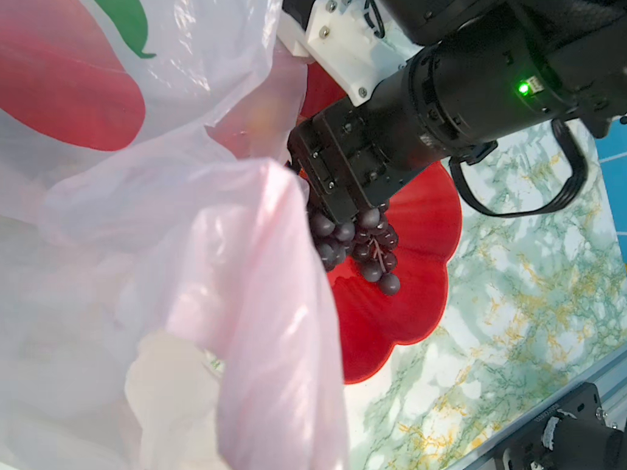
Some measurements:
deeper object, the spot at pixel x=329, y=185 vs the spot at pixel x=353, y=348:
spot at pixel x=353, y=348
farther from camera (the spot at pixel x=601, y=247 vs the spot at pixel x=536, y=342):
spot at pixel x=601, y=247
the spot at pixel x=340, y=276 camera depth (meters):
0.382
